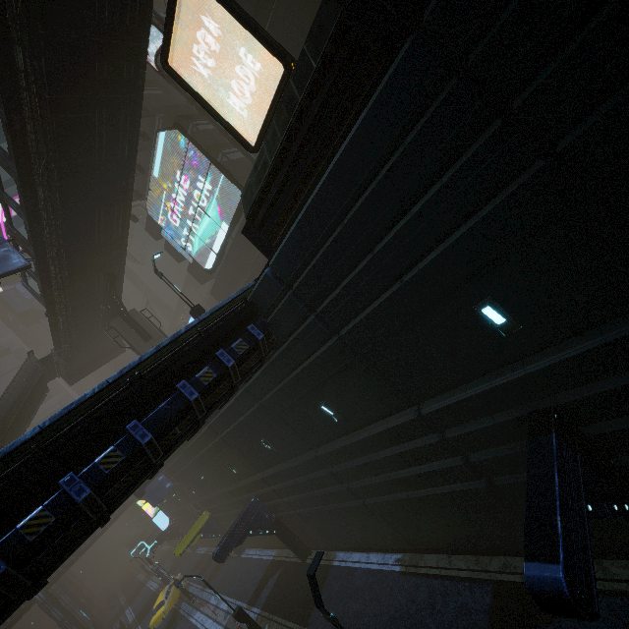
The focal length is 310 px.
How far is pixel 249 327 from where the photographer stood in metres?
9.57

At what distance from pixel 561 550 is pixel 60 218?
22.5m

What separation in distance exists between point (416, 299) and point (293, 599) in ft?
63.1

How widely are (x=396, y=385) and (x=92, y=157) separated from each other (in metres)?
17.6

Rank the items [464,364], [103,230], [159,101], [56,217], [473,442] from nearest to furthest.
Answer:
[464,364] < [473,442] < [56,217] < [103,230] < [159,101]

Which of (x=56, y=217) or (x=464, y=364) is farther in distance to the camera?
(x=56, y=217)

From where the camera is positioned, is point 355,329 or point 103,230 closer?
point 355,329

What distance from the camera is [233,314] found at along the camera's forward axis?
30.8ft

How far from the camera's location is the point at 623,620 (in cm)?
722

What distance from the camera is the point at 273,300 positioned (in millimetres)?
9547

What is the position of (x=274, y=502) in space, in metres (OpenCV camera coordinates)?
(-2.35, 11.11, 18.56)

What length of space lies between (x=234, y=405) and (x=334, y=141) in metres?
11.9

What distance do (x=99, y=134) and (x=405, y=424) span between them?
18.2 metres

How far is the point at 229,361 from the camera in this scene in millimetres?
8680

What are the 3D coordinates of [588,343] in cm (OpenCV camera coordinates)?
(513, 54, 589)

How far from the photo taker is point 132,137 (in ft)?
53.3

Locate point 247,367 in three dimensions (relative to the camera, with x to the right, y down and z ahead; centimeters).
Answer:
(-201, 157, 937)

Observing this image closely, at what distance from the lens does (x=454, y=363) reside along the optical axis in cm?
773

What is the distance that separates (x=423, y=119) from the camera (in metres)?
5.40

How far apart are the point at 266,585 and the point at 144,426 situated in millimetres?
20376

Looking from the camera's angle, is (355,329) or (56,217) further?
(56,217)

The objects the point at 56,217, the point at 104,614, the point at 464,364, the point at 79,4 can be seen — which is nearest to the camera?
the point at 464,364

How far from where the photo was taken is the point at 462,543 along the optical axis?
11.4 meters
